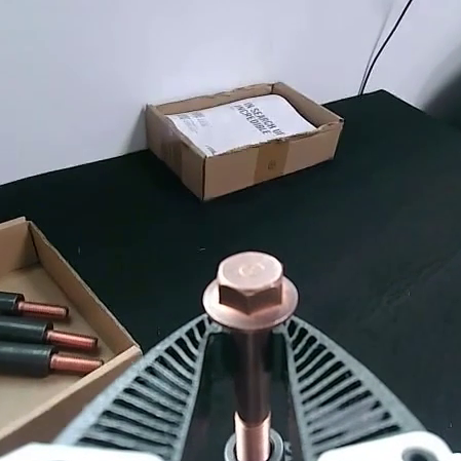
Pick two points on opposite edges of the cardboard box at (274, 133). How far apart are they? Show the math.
Physical span ≈ 24.1 cm
Opposite edges: (157, 156), (342, 121)
Span in pixels = √((342 − 157)² + (156 − 121)²) = 188 px
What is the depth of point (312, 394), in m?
0.09
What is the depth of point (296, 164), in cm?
60.4
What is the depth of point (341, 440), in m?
0.08
